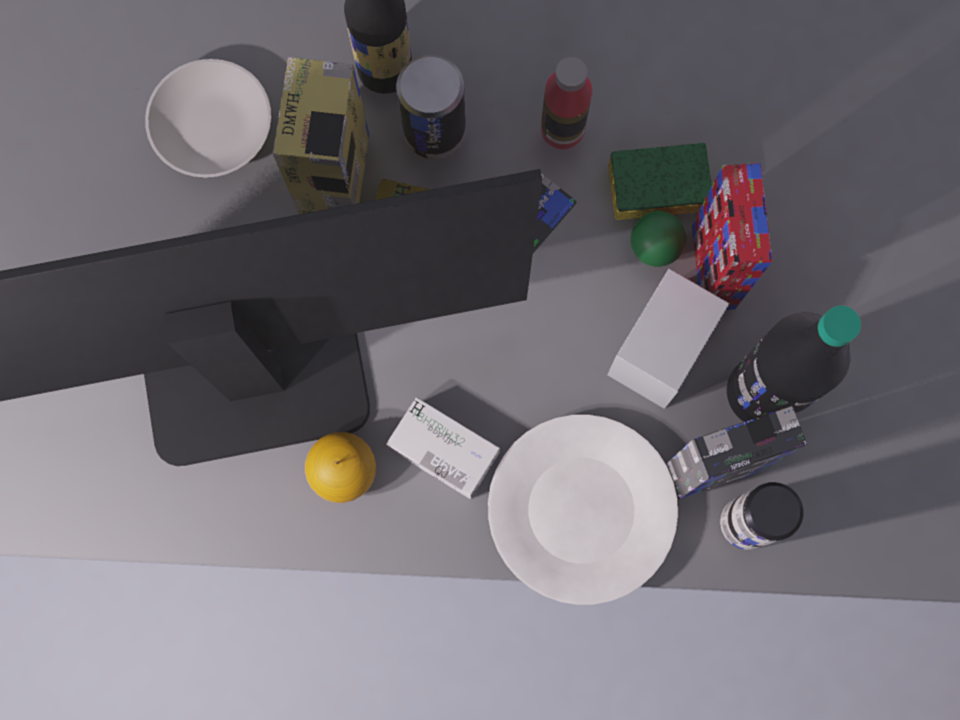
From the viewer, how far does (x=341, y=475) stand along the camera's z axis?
4.167ft

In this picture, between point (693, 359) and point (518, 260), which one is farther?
point (693, 359)

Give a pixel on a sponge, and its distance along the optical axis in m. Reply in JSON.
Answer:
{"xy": [659, 180], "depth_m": 1.359}

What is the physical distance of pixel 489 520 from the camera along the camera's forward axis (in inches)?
51.22

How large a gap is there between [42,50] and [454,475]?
2.116 ft

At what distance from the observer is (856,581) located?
131.0cm

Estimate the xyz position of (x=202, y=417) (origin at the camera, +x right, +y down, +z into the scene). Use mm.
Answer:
(-280, 58, 1335)

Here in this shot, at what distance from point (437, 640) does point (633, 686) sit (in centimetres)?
32.5

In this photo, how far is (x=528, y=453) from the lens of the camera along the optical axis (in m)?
1.32

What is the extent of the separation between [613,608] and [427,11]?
3.613ft

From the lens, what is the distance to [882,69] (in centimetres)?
142.0

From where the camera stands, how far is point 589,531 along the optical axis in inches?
51.83

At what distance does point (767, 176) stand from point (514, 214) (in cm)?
48.4

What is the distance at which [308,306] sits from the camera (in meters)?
1.15

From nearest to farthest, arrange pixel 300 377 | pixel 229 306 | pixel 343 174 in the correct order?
1. pixel 229 306
2. pixel 343 174
3. pixel 300 377

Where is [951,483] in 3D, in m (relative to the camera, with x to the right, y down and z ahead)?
(0.473, 0.124, 1.329)

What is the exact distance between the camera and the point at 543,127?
1380 mm

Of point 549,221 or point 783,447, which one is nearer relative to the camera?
point 783,447
